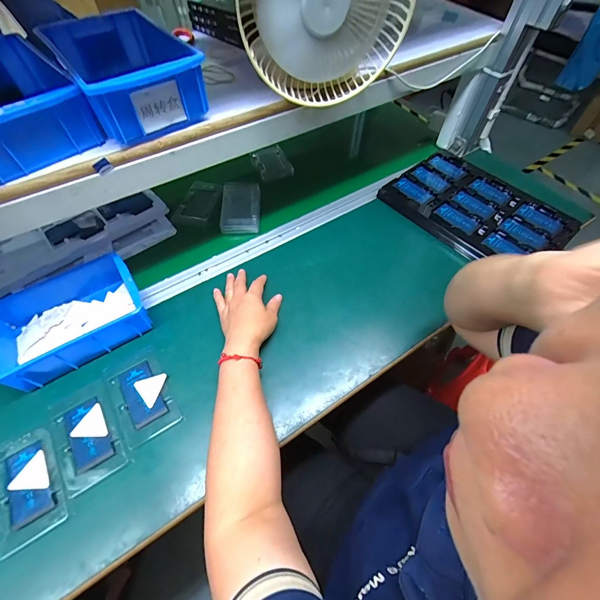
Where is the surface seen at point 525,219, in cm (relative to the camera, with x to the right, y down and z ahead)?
(43.9, -15.6, 59.3)

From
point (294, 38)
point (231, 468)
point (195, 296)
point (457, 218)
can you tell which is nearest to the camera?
point (231, 468)

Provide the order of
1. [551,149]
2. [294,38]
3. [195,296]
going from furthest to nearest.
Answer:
1. [551,149]
2. [195,296]
3. [294,38]

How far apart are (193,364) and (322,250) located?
0.304 metres

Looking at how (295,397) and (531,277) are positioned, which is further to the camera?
(295,397)

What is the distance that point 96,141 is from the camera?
0.356 metres

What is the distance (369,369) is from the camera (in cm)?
45.7

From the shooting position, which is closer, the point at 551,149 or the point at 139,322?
the point at 139,322

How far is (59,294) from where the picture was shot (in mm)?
494

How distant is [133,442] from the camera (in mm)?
398

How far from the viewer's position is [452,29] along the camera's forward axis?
52.5cm

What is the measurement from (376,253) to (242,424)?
15.26 inches

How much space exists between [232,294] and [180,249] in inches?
7.78

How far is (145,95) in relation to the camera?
33.1cm

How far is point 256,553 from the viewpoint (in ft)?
0.885

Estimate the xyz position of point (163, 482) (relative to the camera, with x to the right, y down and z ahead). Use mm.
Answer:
(-173, 230, 386)

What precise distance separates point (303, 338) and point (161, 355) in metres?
0.218

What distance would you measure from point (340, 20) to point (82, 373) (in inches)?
22.28

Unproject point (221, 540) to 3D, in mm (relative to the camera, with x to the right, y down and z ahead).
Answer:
(-75, 231, 292)

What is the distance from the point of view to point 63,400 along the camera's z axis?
0.420 m

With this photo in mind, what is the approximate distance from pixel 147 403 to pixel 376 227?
50.8cm

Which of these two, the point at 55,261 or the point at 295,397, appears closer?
the point at 295,397

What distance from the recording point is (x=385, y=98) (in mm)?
499
